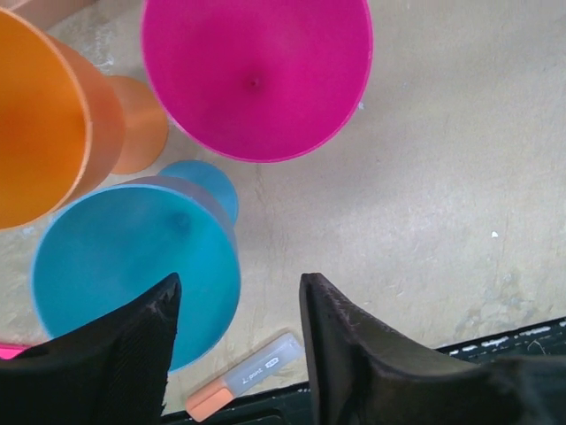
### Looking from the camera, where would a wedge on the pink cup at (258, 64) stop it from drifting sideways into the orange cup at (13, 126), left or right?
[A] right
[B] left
[B] left

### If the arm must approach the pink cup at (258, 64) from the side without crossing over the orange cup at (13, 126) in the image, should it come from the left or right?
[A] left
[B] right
[B] right

